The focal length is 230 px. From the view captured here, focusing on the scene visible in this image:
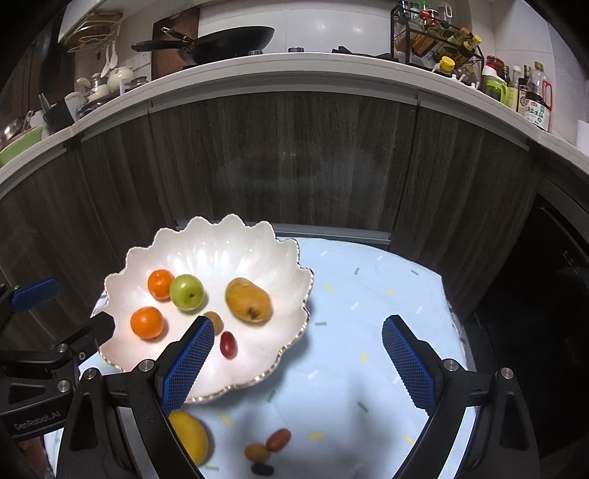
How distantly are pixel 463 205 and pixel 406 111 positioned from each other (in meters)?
0.267

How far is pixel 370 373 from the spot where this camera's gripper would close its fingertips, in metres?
0.159

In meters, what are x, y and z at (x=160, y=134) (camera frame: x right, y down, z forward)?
(-0.327, -0.286, 0.411)

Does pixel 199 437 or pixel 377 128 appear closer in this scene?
pixel 199 437

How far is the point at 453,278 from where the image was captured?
0.587 m

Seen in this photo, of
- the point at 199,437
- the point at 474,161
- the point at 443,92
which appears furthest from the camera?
the point at 474,161

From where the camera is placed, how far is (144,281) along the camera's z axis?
28.9 cm

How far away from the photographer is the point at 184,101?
0.363m

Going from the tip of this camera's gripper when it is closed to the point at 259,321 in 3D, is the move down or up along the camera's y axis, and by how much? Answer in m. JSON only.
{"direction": "down", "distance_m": 0.041}

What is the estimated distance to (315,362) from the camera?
239 millimetres

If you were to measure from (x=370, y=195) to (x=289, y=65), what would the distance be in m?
0.318

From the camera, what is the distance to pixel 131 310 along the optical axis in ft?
0.823

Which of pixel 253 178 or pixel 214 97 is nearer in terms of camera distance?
pixel 214 97

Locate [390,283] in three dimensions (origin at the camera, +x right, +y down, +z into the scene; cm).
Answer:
(14.3, 4.4, 32.8)

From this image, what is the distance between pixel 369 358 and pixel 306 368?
75mm

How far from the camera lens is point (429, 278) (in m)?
0.320

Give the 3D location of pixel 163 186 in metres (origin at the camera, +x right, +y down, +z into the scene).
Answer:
(-0.355, -0.178, 0.506)

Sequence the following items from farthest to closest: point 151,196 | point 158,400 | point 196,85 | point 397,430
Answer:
1. point 151,196
2. point 196,85
3. point 397,430
4. point 158,400

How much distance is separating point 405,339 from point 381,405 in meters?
0.170

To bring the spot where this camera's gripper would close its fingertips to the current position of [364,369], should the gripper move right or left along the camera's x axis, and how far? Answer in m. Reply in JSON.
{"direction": "right", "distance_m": 0.075}

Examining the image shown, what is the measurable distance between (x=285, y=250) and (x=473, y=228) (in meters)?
0.517

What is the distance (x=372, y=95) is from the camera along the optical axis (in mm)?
331

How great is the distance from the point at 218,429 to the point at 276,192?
0.455m

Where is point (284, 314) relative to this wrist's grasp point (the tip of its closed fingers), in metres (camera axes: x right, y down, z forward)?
(-0.018, 0.035, 0.138)

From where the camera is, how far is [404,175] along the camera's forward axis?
1.405 feet

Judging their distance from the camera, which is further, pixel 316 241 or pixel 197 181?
pixel 197 181

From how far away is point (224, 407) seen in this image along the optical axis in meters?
0.192
